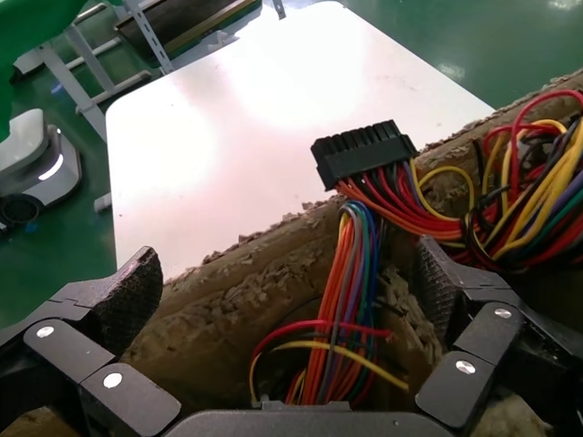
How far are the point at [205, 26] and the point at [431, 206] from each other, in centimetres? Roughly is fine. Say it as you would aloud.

one hundred fifty-seven centimetres

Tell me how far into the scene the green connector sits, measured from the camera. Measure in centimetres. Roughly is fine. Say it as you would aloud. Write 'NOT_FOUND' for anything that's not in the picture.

NOT_FOUND

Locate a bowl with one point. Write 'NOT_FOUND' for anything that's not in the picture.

NOT_FOUND

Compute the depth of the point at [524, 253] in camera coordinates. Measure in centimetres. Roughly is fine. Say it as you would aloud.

fifteen centimetres

